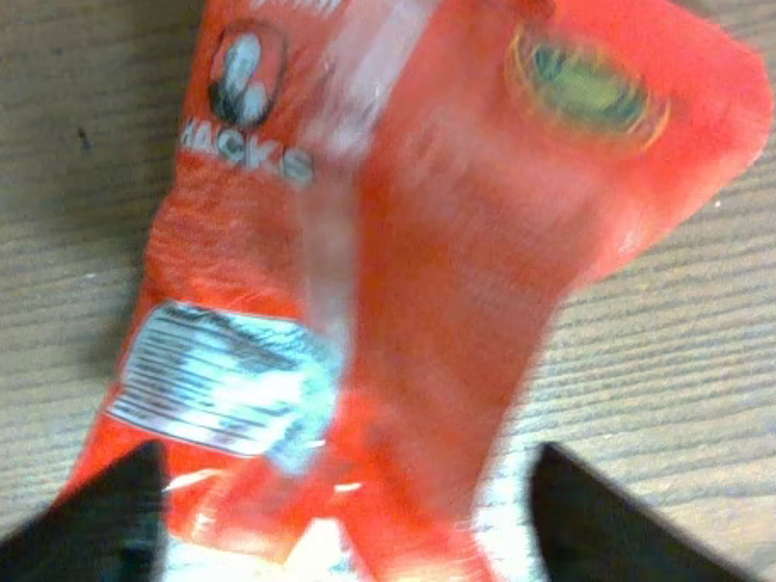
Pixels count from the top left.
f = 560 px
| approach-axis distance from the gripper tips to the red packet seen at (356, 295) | 2 centimetres |
